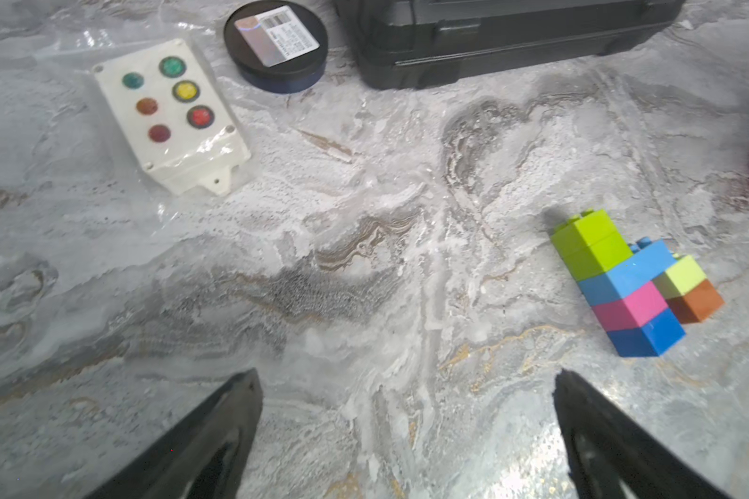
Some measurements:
Q1. Horizontally in the frame, is the blue brick near (x=608, y=287) to the right or left of the hand?
A1. right

Q2. In the camera image, which side of the hand is the pink brick near (x=629, y=313) on: right or left?
A2. right

